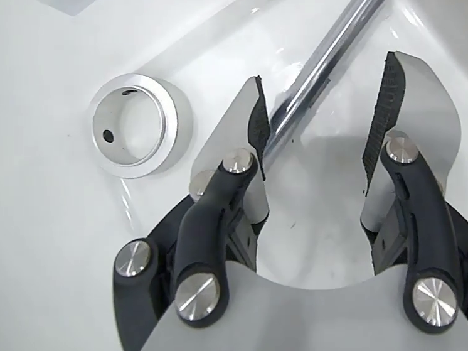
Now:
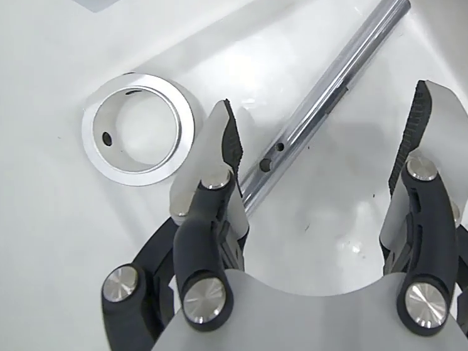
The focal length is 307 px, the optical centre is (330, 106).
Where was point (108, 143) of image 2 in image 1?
[109, 140]
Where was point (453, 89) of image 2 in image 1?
[453, 72]
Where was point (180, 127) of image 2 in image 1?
[164, 123]
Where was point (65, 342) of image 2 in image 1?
[74, 334]
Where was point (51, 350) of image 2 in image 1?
[62, 341]
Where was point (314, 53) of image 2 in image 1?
[297, 45]
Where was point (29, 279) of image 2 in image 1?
[46, 270]
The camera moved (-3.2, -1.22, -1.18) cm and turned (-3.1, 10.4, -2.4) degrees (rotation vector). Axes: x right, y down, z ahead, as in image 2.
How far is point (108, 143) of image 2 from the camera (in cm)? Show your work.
Same point in image 1: (109, 140)
Lens distortion: small
With the camera's turn undone = (109, 140) rotated by (3.1, -10.4, 2.4) degrees = (11, 115)
Shift in x = 11 - 108 = -97 px
Pixels from centre = 11 - 330 = -319 px
Depth = (focal length · move right - pixels from centre · move ahead) / shift = (307 · (-3.2) - (-319) · (-1.18)) / (-97) = (-982.4 - 376.42) / (-97) = -1358.82 / (-97) = 14.0 cm
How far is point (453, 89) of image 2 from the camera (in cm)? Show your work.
Same point in image 1: (453, 72)
Lens distortion: small
With the camera's turn undone = (453, 72) rotated by (3.1, -10.4, 2.4) degrees = (394, 61)
Shift in x = 394 - 453 = -59 px
Pixels from centre = 394 - 330 = 64 px
Depth = (focal length · move right - pixels from centre · move ahead) / shift = (307 · (-3.2) - 64 · (-1.18)) / (-59) = (-982.4 - (-75.52)) / (-59) = -906.88 / (-59) = 15.4 cm
